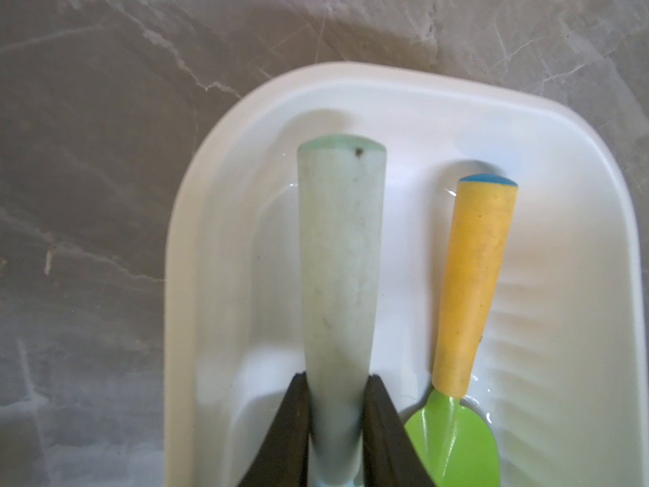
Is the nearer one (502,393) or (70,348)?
(70,348)

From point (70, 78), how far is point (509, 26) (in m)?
0.244

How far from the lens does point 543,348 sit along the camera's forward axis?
0.432 feet

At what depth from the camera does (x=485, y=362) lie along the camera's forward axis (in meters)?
0.155

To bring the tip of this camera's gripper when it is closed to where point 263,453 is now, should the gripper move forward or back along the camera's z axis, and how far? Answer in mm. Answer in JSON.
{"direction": "back", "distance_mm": 33}

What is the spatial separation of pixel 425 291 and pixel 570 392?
2.92 inches

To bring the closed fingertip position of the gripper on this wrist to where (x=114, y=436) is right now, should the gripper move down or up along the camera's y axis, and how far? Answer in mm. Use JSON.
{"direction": "down", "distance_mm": 24}

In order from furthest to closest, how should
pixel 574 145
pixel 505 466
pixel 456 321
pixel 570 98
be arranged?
1. pixel 570 98
2. pixel 505 466
3. pixel 456 321
4. pixel 574 145

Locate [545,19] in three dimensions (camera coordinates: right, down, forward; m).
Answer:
(0.156, -0.148, 0.185)

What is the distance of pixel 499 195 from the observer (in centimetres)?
11.3

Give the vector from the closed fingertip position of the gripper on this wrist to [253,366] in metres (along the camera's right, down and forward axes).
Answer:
(-0.033, 0.003, 0.026)

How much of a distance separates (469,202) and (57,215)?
0.167m

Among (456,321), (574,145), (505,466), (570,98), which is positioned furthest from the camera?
(570,98)

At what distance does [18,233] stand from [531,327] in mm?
225

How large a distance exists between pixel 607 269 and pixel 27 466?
23.6cm

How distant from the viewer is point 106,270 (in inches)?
4.35

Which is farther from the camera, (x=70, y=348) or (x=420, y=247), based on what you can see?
(x=420, y=247)

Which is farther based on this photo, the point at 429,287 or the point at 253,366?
the point at 429,287

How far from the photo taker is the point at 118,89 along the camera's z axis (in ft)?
0.367

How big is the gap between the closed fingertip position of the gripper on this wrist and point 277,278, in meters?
0.050

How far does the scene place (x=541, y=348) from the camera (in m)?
0.133

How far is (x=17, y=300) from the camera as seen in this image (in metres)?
0.103

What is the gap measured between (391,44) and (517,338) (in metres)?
0.164

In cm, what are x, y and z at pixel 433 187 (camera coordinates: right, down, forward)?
(5.8, -2.8, 14.4)

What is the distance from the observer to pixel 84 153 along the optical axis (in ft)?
0.356

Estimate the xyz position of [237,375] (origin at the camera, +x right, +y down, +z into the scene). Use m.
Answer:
(-0.038, 0.054, 0.121)

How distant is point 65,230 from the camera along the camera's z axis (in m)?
0.107
